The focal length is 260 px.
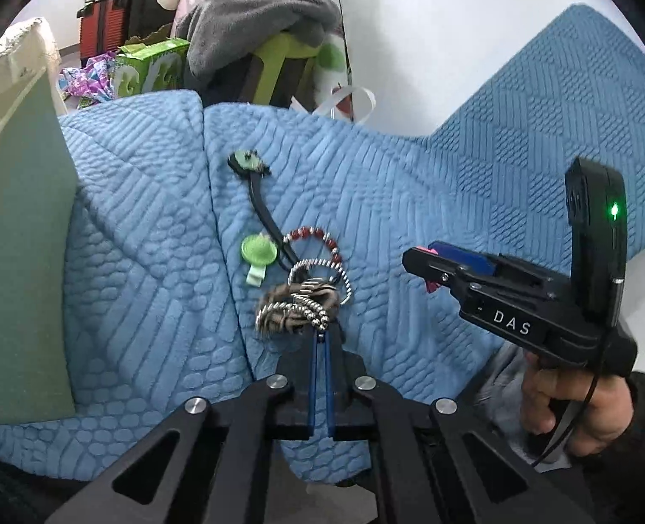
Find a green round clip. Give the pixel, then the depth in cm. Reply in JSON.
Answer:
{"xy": [259, 252], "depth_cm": 16.9}

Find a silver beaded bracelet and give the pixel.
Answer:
(299, 309)

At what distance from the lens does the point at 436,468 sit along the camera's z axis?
47 mm

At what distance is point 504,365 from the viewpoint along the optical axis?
0.219 m

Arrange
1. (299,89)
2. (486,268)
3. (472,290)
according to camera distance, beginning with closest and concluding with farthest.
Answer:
(472,290) → (486,268) → (299,89)

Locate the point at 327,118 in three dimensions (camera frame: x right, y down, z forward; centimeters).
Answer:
(0.7, -18.7, 30.3)

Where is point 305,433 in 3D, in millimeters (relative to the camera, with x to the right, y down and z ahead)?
(-5, 50, 64)

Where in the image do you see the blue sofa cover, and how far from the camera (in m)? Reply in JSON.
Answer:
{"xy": [407, 196], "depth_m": 0.299}

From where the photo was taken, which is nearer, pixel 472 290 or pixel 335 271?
pixel 472 290

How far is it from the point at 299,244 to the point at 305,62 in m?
0.647

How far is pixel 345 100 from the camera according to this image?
1.973 ft

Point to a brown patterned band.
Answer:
[280, 294]

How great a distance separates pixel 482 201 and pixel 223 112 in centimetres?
37.4

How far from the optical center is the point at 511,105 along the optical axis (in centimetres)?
26.1

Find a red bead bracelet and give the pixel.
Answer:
(318, 239)

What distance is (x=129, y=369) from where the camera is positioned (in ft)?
0.359

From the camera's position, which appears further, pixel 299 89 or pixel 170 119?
pixel 299 89

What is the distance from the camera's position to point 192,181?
0.179 m

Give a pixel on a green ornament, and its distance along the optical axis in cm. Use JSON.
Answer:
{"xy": [248, 162], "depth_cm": 19.6}

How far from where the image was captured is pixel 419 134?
50.0cm

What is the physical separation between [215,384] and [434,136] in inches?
18.07

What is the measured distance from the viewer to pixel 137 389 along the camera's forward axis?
107 millimetres

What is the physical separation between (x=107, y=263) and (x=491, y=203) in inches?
18.00
